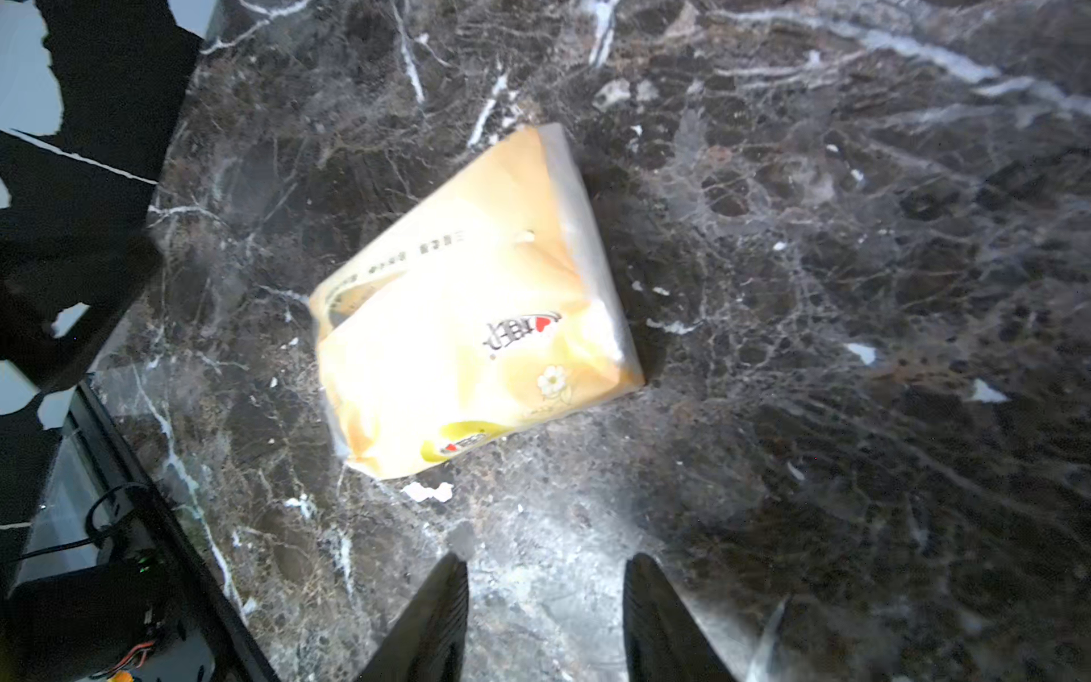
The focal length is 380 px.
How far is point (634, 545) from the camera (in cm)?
14.1
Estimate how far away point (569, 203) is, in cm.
12.5
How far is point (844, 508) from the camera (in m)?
0.116
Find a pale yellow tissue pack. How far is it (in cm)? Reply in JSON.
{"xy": [475, 337], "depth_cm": 12.2}
